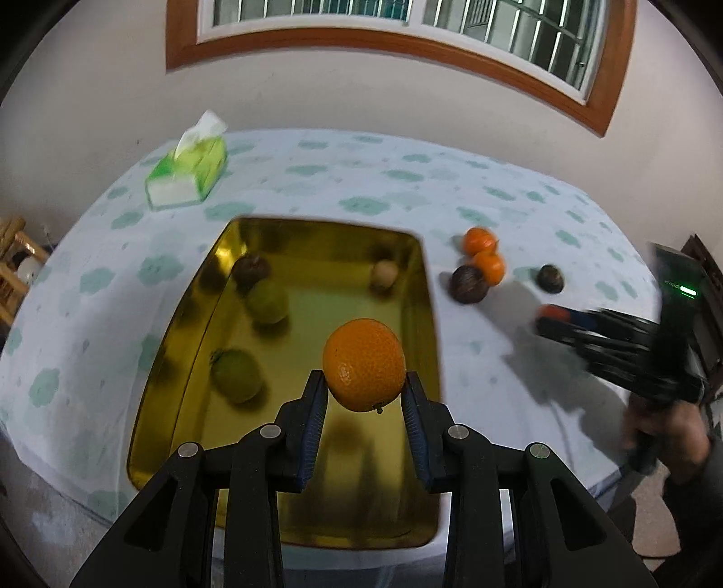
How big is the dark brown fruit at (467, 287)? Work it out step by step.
Actual size ≈ 3.7 cm
Edges: (457, 268), (476, 302)
Size in pixels = √((476 − 457)² + (302 − 268)²) = 39 px
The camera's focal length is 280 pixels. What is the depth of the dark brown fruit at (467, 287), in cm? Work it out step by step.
Depth = focal length × actual size / size in pixels = 280 × 3.7 / 39 = 26.6 cm
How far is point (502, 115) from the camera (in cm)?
63.8
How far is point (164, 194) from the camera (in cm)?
29.5
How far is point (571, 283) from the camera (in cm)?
31.4
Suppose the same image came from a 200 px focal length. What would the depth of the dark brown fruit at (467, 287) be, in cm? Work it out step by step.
Depth = focal length × actual size / size in pixels = 200 × 3.7 / 39 = 19.0 cm
